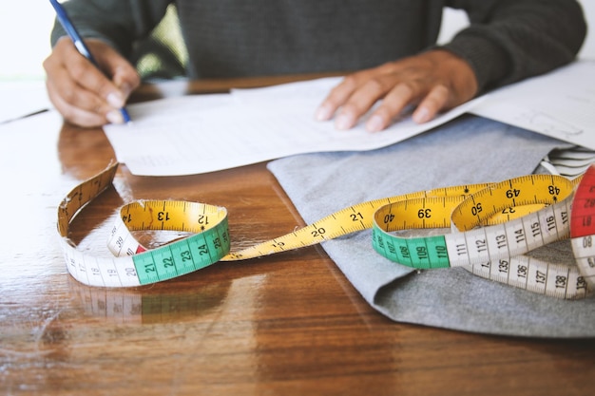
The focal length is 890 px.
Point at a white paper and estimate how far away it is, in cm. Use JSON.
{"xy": [243, 129], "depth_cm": 73.4}
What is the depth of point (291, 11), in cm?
103.7
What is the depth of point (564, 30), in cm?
91.8
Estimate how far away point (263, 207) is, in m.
0.604
